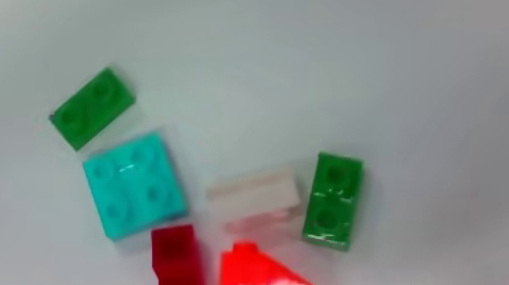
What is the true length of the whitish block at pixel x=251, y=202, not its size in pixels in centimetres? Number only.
3.1

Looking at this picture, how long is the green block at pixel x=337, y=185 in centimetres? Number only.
3.2

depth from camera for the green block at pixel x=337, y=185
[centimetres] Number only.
28.5

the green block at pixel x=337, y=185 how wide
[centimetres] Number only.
1.6

